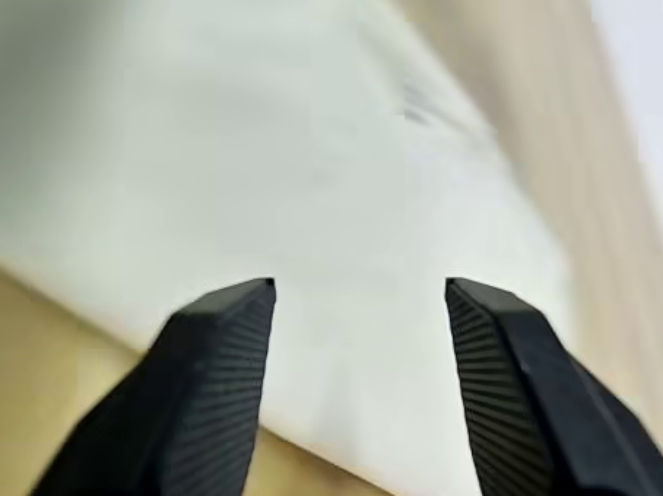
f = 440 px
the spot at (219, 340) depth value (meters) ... 0.068
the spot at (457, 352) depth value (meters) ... 0.091
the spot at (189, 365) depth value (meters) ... 0.063
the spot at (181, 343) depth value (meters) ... 0.066
